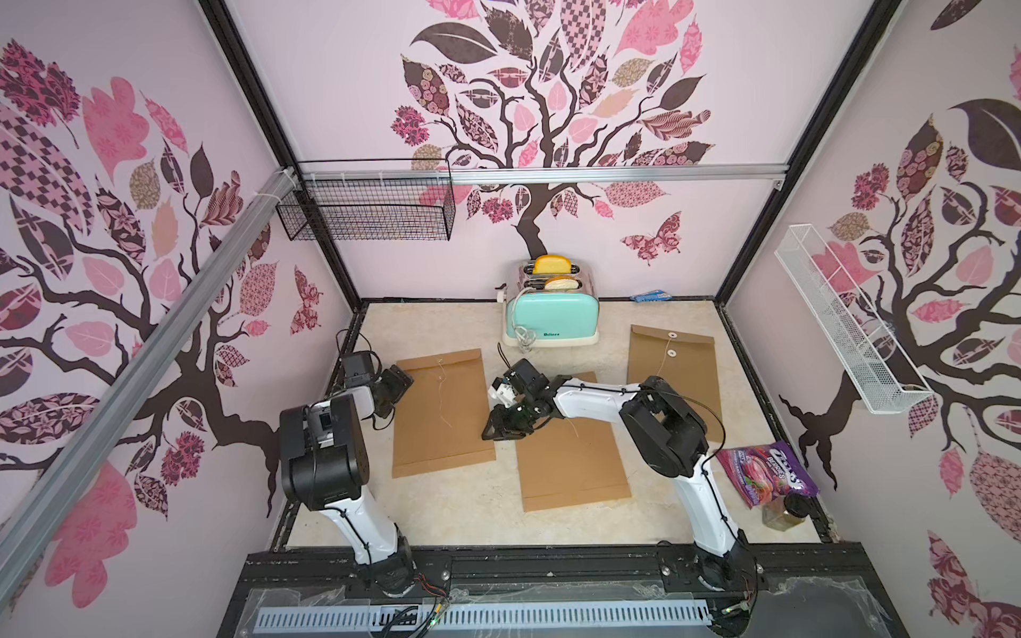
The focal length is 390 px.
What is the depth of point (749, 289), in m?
1.17
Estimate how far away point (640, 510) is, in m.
0.84
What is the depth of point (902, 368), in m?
0.67
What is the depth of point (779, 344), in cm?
106.7
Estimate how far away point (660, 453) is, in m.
0.55
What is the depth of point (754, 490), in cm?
82.6
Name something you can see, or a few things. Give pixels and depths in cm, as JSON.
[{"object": "glass jar with dark lid", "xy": [784, 513], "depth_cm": 75.0}, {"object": "white wire basket", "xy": [867, 361], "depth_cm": 76.0}, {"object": "colourful patterned bag", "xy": [764, 473], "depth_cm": 84.8}]
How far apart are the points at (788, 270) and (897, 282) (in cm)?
22.6
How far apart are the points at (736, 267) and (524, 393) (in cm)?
79.9
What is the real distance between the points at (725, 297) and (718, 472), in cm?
61.1
